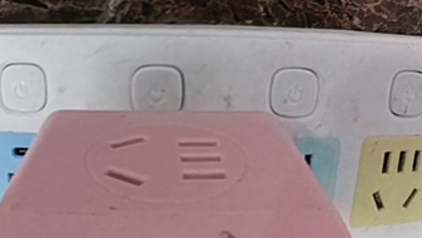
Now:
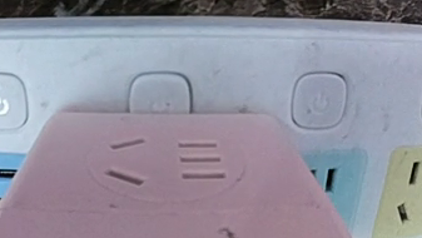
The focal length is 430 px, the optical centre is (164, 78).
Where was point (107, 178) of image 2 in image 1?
moved
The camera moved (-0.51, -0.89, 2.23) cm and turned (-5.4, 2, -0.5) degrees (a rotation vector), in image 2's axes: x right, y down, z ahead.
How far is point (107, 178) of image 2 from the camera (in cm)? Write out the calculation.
In image 1: it moved, so can't triangulate
Estimated depth ≈ 7.9 cm
